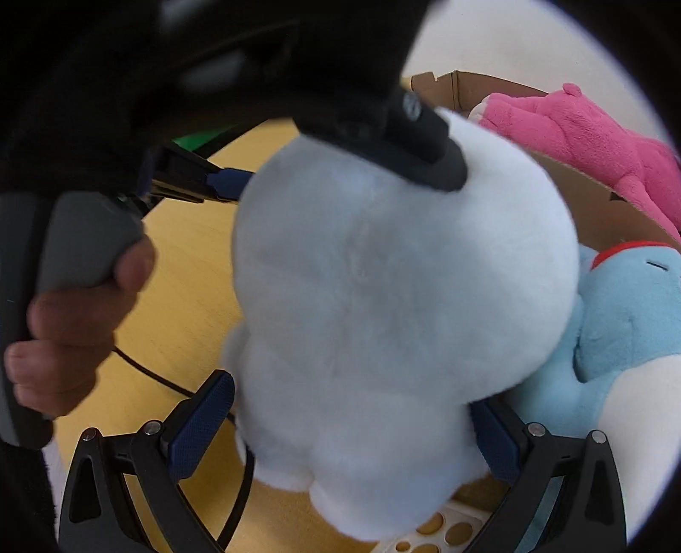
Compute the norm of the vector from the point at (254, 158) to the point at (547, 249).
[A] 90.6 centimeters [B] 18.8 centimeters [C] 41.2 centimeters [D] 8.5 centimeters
[C]
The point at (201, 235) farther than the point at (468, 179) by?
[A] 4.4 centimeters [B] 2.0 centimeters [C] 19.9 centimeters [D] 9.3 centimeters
[C]
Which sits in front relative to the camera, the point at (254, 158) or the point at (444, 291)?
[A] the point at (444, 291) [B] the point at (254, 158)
[A]
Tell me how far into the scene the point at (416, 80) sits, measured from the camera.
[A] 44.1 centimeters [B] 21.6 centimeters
[B]
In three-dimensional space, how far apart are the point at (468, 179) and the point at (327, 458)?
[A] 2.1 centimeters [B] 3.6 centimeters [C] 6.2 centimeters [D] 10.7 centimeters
[D]
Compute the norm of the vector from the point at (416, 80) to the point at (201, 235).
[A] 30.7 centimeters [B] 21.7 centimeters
[A]
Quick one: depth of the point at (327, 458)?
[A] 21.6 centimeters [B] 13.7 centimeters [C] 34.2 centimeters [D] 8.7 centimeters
[D]
